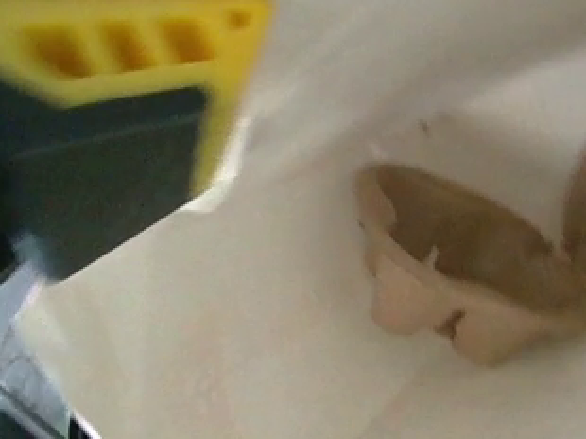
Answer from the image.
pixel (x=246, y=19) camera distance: 6 inches.
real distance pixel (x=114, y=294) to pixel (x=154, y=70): 4 inches.
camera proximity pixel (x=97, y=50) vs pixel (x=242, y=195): Pixel (x=97, y=50).
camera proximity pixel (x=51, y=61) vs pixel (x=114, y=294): Pixel (x=51, y=61).
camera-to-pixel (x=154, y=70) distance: 5 inches.
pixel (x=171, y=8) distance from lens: 5 inches.
